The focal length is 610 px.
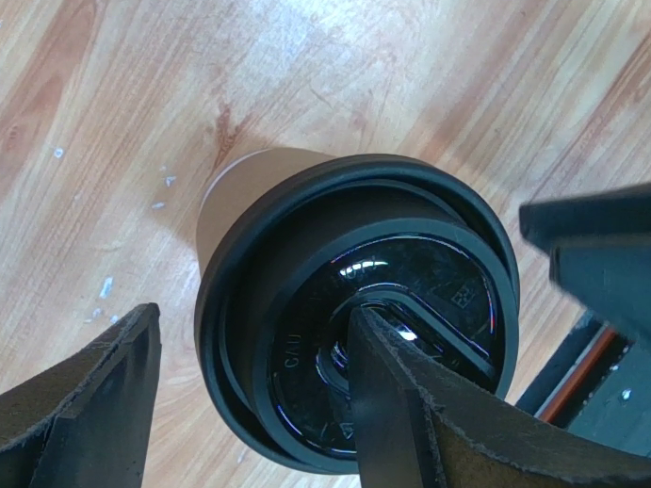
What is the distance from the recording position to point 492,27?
0.818 ft

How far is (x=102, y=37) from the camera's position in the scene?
0.199 meters

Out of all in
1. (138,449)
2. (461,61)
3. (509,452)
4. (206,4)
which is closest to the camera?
(509,452)

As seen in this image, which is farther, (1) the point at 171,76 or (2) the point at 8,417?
(1) the point at 171,76

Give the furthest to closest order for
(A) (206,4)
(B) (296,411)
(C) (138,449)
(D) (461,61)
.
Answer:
(D) (461,61) > (A) (206,4) > (B) (296,411) > (C) (138,449)

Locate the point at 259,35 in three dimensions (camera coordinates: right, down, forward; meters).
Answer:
(-0.024, -0.075, 0.218)

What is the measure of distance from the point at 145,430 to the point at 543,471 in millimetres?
95

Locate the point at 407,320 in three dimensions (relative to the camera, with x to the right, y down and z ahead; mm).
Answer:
(19, 18, 148)

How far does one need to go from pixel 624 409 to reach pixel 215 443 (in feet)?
0.740

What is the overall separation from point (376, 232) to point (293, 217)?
19mm

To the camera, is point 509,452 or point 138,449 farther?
point 138,449

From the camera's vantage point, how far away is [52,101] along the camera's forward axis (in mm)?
199

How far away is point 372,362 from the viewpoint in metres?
0.118

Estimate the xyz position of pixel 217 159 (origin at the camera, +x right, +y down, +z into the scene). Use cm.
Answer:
(-4.1, -3.2, 22.7)

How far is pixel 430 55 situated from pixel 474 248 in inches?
4.73

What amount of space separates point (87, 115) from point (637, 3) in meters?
0.228

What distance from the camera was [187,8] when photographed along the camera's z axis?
206 mm

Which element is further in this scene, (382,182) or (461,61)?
(461,61)

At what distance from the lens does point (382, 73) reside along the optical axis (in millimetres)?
239

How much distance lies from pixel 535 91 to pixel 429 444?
0.218 m

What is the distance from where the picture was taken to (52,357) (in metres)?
0.228

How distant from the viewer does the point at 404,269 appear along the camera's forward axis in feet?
0.475

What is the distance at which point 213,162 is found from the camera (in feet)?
0.744
